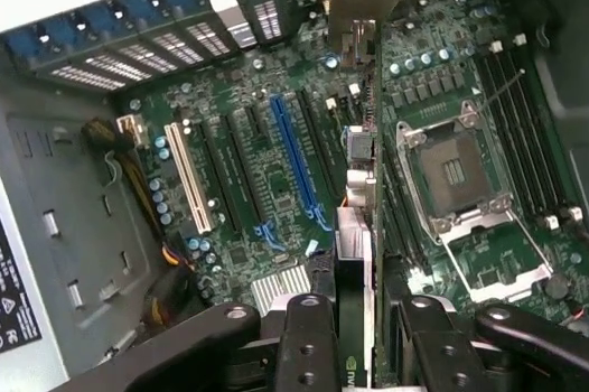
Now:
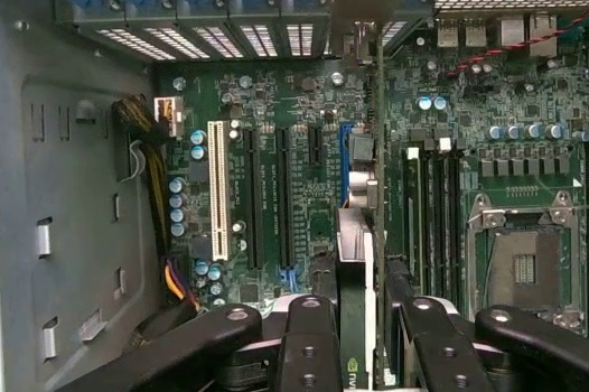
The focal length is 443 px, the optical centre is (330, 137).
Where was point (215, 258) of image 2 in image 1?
[201, 231]
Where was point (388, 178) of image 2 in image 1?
[322, 131]
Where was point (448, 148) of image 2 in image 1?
[358, 91]
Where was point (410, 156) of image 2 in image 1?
[329, 106]
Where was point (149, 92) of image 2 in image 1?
[112, 116]
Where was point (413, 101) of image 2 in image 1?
[323, 64]
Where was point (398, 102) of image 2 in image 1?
[311, 68]
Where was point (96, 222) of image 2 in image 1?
[92, 216]
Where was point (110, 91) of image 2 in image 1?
[78, 119]
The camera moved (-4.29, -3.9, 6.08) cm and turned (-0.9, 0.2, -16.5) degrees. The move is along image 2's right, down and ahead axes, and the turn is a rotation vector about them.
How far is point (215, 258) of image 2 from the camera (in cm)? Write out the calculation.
In image 1: (201, 231)
Lens distortion: small
Corrected for the turn = (201, 231) rotated by (0.9, -0.2, 16.5) degrees = (179, 183)
Shift in y = 183 - 258 = -75 px
Pixels from centre = 183 - 137 = 46 px
Depth = (focal length * move down - pixels from centre * move ahead) / shift = (443 * (-3.9) - 46 * 6.08) / (-75) = (-1727.7 - 279.68) / (-75) = -2007.38 / (-75) = 26.8 cm
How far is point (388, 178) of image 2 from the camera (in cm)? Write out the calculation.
In image 1: (322, 131)
Lens distortion: small
Corrected for the turn = (322, 131) rotated by (0.9, -0.2, 16.5) degrees = (324, 122)
Shift in x = 324 - 388 = -64 px
Pixels from centre = 324 - 330 = -6 px
Depth = (focal length * move right - pixels from centre * move ahead) / shift = (443 * (-4.29) - (-6) * 6.08) / (-64) = (-1900.47 - (-36.48)) / (-64) = -1863.99 / (-64) = 29.1 cm
